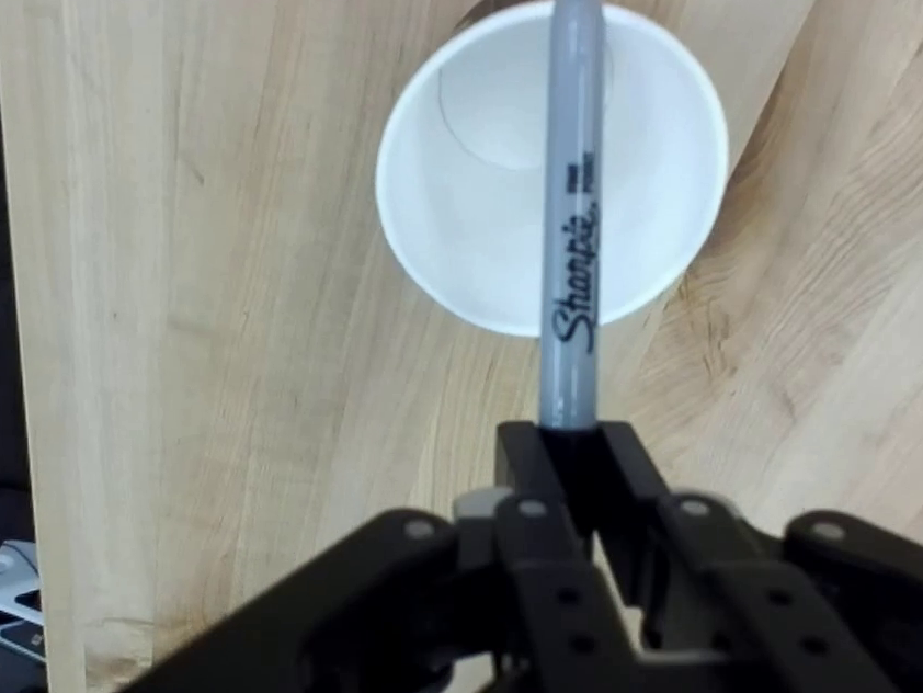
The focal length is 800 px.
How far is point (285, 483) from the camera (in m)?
0.420
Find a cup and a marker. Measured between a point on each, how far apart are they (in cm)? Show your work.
Cup: at (449, 260), depth ≈ 23.8 cm
Marker: at (562, 302), depth ≈ 16.0 cm
Offset in the image plane ≈ 2.9 cm
Depth offset = 23.8 - 16.0 = 7.8 cm
Total distance = √(offset in the image plane² + depth offset²) = √(2.9² + 7.8²) = 8.3 cm
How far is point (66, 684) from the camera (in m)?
0.537
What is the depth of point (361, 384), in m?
0.380
